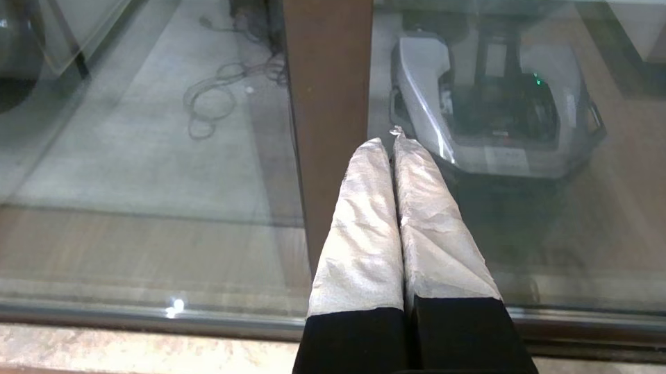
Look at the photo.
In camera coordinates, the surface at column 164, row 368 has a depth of 28.1 inches.
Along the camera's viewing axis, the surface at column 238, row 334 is 29.2 inches out.
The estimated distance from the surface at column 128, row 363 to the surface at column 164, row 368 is 2.4 inches.
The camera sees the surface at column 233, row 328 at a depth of 29.1 inches.
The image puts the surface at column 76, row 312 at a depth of 30.0 inches.
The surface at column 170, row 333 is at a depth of 29.7 inches.
